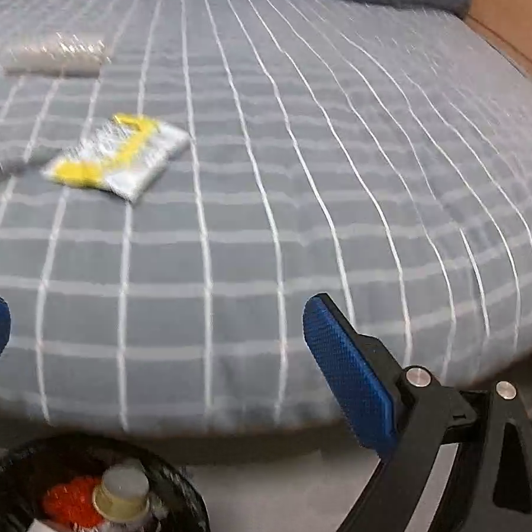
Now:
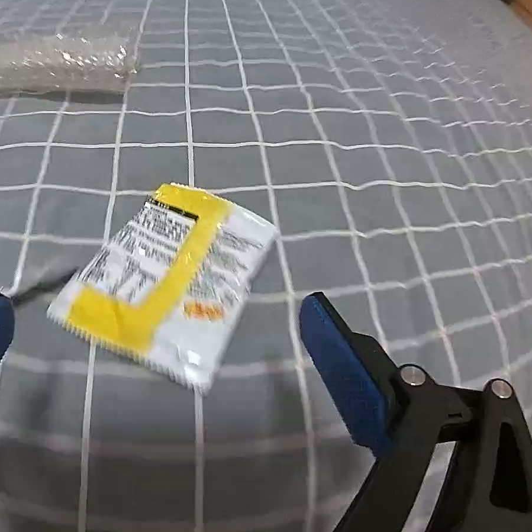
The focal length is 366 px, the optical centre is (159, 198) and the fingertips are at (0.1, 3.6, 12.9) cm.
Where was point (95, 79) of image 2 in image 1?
[81, 61]
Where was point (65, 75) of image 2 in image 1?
[62, 59]
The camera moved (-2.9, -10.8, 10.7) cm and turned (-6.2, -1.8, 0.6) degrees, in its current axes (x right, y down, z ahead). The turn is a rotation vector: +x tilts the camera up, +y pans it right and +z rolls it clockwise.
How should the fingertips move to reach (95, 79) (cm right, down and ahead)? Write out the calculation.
Match in image 1: (81, 61)
Lens distortion: too large to triangulate
Depth ≈ 28.0 cm
Right of the camera ≈ -5.2 cm
Down from the camera ≈ -9.6 cm
Offset = (right, down, depth) − fingertips = (-5.2, -9.6, 28.0) − (0.1, 3.6, 12.9) = (-5.3, -13.2, 15.1) cm
If I closed now, would that point be between the fingertips? no
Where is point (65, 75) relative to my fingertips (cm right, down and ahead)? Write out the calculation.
Match in image 1: (62, 59)
Lens distortion: too large to triangulate
Depth ≈ 28.0 cm
Right of the camera ≈ -7.7 cm
Down from the camera ≈ -10.1 cm
Offset = (right, down, depth) − fingertips = (-7.7, -10.1, 28.0) − (0.1, 3.6, 12.9) = (-7.8, -13.7, 15.1) cm
If I closed now, would that point be between the fingertips? no
